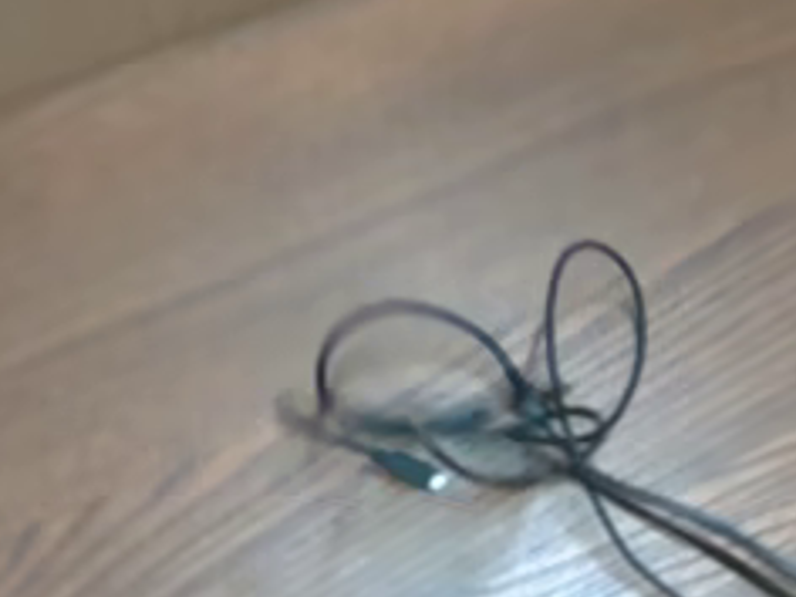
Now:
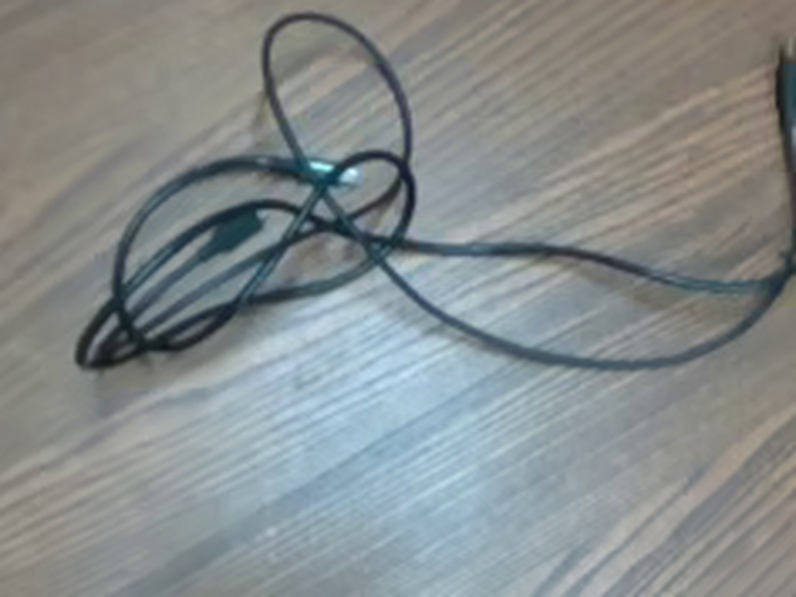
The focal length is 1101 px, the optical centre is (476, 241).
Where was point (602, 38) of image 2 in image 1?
out of view
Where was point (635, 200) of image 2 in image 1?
out of view
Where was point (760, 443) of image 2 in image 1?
out of view
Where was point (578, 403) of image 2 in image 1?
out of view
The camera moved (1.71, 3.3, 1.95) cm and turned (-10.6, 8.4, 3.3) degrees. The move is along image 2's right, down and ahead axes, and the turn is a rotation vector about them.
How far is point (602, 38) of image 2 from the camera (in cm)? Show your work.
In image 1: out of view, so can't triangulate
Depth by eye ~ 60.0 cm
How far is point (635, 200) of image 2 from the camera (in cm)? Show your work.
In image 1: out of view, so can't triangulate
Depth by eye ~ 57.5 cm
